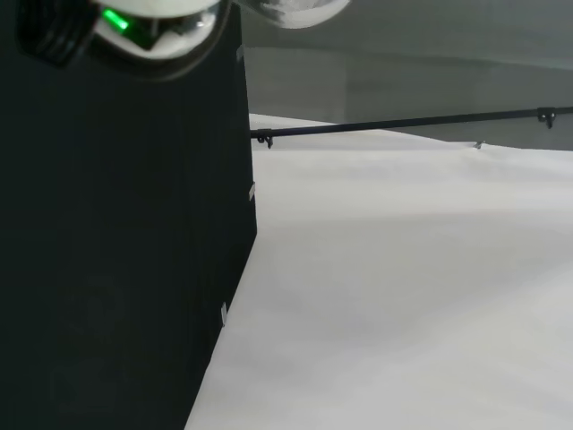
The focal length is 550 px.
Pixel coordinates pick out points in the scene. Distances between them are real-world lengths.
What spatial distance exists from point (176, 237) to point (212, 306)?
22.8 centimetres

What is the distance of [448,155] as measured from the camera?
1375 mm

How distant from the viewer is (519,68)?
50.47 inches

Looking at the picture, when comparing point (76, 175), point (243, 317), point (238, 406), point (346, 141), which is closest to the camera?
point (76, 175)

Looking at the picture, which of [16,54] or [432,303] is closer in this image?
[16,54]

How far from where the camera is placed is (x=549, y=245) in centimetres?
113.0

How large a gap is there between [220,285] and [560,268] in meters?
0.663

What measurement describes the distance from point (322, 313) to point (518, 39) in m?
0.778

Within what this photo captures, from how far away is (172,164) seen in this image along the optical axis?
681 mm

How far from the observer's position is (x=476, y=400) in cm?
85.1

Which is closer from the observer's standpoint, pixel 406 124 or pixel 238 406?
pixel 238 406

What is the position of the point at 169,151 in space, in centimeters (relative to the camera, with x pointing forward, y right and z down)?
(67.1, -14.6, -7.9)

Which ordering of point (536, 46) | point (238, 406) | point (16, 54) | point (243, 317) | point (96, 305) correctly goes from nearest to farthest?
1. point (16, 54)
2. point (96, 305)
3. point (238, 406)
4. point (243, 317)
5. point (536, 46)

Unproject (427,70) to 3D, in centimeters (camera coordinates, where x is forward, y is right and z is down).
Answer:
(130.9, 32.9, -34.7)

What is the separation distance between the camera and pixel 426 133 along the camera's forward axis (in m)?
1.423

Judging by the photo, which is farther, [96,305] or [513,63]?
[513,63]

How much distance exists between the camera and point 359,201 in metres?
1.238

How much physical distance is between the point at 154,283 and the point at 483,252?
2.344ft

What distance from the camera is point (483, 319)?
97.6 cm

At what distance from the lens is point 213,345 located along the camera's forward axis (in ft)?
3.048

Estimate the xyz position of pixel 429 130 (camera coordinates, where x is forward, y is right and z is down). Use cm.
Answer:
(141.8, 36.2, -22.1)

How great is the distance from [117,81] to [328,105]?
941mm

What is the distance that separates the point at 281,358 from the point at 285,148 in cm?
62.9
